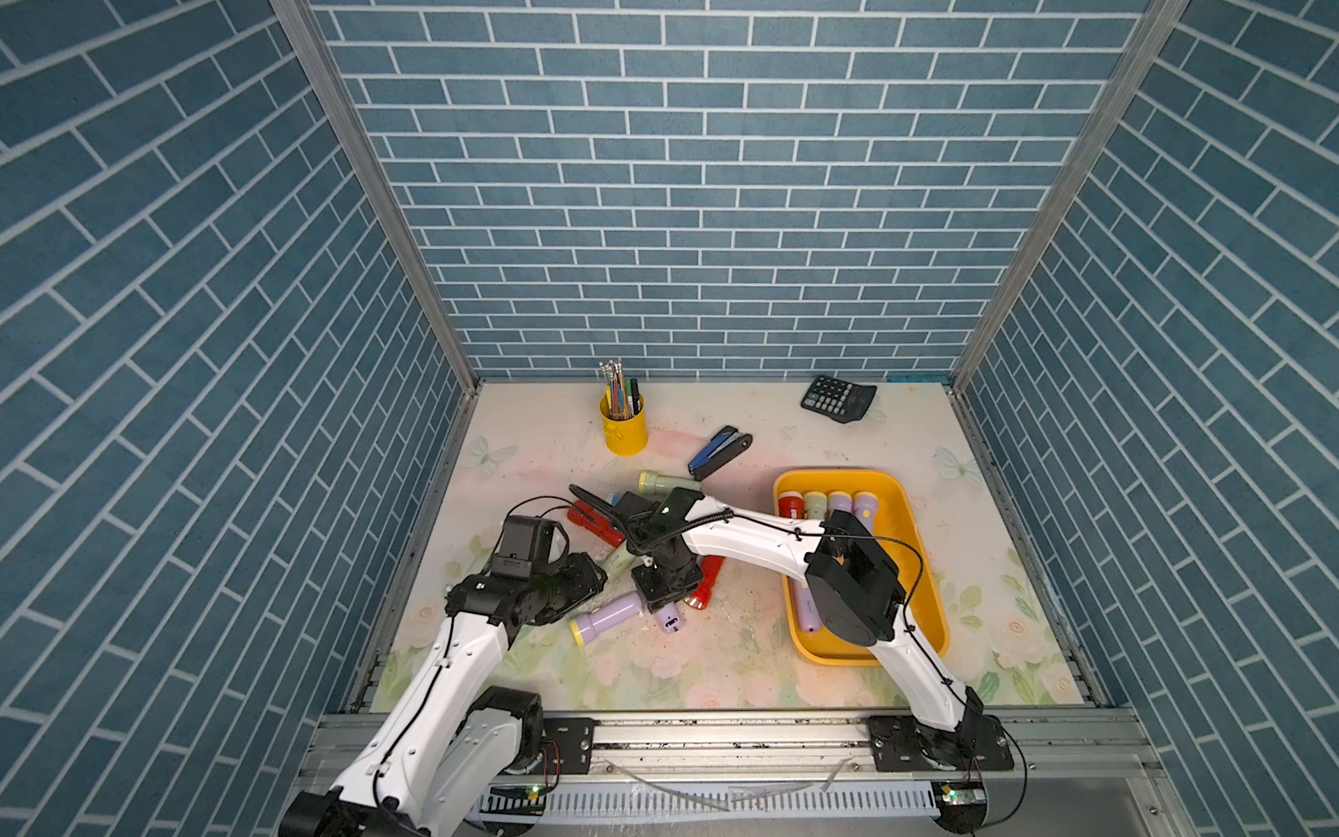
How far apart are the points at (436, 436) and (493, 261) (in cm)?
40.6
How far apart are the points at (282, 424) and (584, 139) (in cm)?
63.1
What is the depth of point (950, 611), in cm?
88.7
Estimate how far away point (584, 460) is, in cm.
109.3
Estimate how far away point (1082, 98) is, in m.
0.818
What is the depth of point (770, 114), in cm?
83.1
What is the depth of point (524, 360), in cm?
124.8
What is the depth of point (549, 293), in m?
1.091
